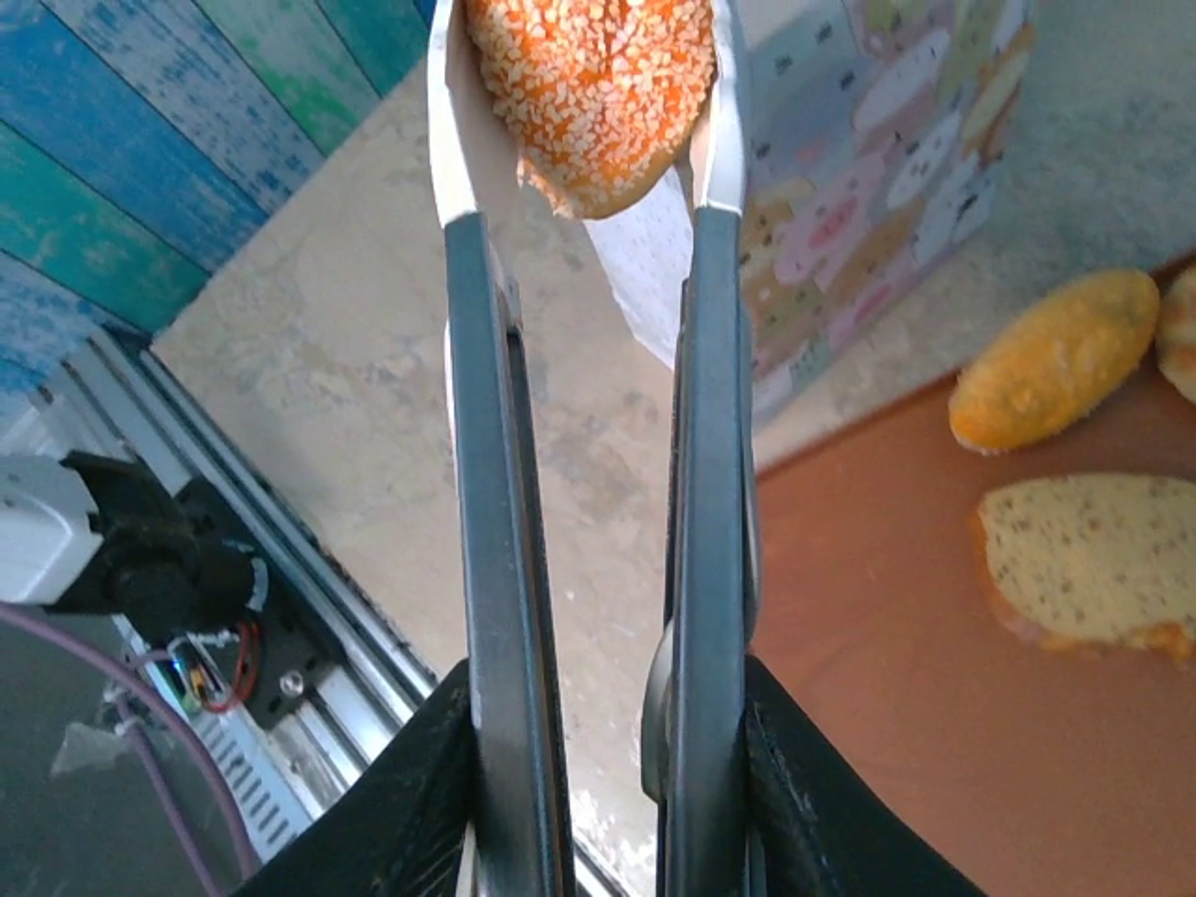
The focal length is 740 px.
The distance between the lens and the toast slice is 35.3 cm.
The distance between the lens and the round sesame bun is 14.1 cm.
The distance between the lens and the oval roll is 36.3 cm.
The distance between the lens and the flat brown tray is 38.9 cm.
